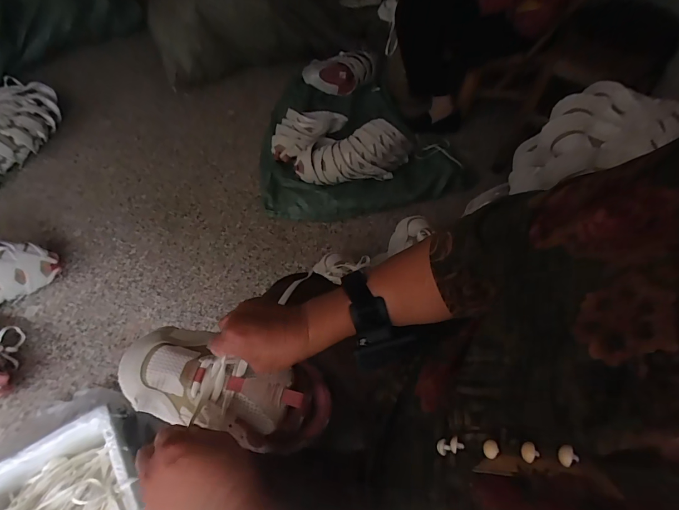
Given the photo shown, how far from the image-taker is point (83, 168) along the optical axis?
49.84 inches

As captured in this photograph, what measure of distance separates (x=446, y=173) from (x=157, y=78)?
4.067 feet

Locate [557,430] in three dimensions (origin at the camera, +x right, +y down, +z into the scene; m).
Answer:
(0.122, 0.098, 0.201)

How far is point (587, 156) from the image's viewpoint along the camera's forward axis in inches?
24.39

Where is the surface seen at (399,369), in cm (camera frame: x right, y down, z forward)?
(6.7, 12.8, 40.2)

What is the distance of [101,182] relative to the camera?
48.17 inches

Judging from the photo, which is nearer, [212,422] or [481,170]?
[212,422]

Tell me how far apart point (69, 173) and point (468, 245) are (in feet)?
4.70

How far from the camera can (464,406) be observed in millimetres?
250

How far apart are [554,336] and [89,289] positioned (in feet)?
3.60

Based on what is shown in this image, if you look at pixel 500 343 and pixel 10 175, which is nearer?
pixel 500 343

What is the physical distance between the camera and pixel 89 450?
66.4 cm

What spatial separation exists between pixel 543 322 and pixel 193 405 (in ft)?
1.16

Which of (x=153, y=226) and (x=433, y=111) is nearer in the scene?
(x=153, y=226)

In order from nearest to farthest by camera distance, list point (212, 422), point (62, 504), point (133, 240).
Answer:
point (212, 422), point (62, 504), point (133, 240)

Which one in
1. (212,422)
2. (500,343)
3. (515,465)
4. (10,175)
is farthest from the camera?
(10,175)

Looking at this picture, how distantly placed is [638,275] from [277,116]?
1.24 metres

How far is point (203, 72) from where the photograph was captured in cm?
151.5

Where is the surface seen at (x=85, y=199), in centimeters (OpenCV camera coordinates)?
(-83.2, -18.3, 117.2)

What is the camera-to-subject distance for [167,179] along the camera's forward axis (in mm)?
1231

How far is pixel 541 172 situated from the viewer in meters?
0.64

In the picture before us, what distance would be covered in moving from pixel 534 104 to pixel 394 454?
141.3 centimetres

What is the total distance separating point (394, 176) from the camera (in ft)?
4.01
